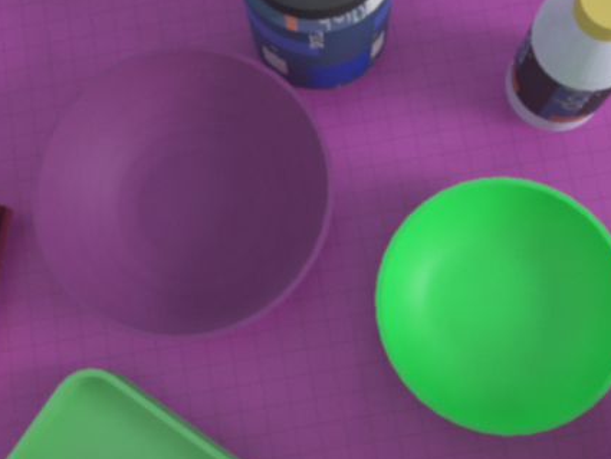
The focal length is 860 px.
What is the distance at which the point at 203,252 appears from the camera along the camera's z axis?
45.5 cm

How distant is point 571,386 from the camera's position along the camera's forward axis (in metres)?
0.423

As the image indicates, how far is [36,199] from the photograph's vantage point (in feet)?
1.386

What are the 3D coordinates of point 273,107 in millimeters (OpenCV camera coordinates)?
(-16, -63, 443)

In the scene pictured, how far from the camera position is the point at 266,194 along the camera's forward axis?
459 millimetres

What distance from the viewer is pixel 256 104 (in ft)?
1.471

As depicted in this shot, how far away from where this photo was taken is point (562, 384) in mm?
426

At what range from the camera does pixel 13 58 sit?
484 mm

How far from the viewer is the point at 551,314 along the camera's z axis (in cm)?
44.2

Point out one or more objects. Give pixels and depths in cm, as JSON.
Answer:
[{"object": "bowl", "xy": [505, 305], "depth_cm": 44.4}, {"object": "bottle", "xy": [581, 48], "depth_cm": 37.8}]
